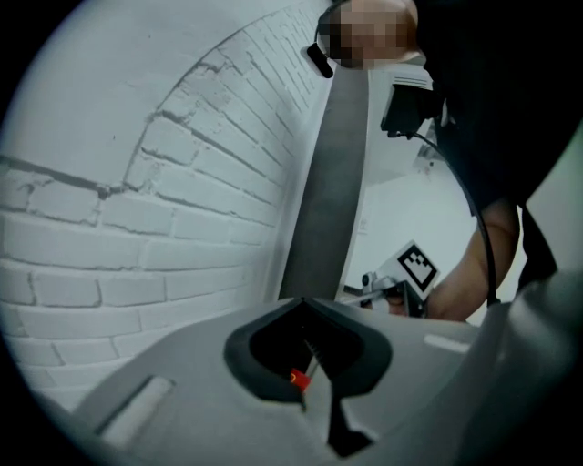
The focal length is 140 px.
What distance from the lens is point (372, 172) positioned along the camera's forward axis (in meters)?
2.84

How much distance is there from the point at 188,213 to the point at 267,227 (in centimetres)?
23.4

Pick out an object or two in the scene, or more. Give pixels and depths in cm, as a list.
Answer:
- grey pillar (332, 181): 45.7 cm

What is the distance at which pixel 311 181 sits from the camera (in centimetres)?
49.2

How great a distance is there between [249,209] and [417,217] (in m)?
3.36

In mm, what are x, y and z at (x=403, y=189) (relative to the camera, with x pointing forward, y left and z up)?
(2490, -2415, 933)

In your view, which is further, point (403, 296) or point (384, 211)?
point (384, 211)

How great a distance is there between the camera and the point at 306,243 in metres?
0.47

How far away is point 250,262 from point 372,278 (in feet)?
1.03

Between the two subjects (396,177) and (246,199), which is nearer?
(246,199)

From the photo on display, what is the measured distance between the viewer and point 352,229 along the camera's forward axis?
411 millimetres

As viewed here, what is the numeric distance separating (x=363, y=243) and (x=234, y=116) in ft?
10.55

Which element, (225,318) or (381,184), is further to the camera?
(381,184)

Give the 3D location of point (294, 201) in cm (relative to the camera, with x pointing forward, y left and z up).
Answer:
(48.3, -0.5, 10.9)

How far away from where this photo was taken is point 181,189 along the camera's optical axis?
0.626ft

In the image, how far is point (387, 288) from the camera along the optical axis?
13.6cm

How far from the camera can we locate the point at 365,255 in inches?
112.64

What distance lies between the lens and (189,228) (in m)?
0.22
